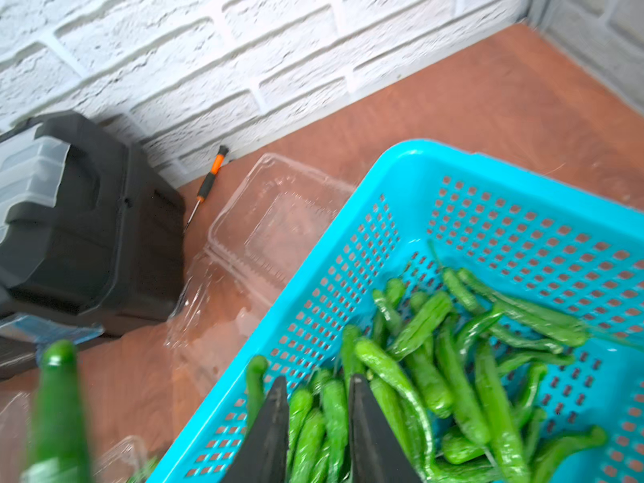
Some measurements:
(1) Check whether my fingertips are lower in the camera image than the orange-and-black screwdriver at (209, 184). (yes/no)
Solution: yes
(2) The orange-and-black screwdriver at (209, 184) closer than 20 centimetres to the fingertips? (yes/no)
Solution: no
